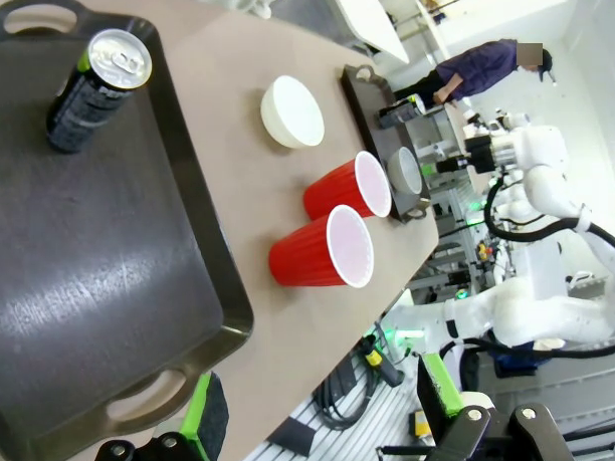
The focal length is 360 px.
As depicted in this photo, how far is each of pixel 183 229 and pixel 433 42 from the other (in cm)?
392.8

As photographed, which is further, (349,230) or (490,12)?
(490,12)

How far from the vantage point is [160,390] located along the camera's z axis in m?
0.31

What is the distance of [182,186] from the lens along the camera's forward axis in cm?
38.4

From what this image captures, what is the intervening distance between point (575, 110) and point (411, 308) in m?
4.79

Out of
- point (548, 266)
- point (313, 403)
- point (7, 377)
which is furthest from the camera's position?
point (548, 266)

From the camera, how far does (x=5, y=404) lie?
0.18 metres

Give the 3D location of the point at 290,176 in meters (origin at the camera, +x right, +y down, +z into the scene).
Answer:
(-0.025, -0.084, 0.560)

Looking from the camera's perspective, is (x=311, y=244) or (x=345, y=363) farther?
(x=345, y=363)

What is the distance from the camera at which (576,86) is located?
3.85 metres

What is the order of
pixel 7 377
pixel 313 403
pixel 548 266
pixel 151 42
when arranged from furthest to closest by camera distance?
pixel 548 266 → pixel 313 403 → pixel 151 42 → pixel 7 377

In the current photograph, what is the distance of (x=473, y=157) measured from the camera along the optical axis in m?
0.73

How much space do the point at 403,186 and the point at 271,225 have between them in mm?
466

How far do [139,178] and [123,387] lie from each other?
0.681 feet

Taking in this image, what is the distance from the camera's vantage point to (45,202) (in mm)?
255

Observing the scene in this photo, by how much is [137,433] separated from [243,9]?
65.1cm

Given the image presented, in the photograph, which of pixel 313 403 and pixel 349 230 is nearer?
pixel 349 230

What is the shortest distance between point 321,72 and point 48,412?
2.416 feet

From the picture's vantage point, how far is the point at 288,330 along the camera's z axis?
1.574 ft

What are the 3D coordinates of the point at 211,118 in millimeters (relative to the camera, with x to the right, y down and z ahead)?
(-124, -147, 449)

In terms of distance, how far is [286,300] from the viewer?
0.49m

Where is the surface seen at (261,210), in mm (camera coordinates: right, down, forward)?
(-62, -27, 491)

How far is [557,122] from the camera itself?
13.326ft
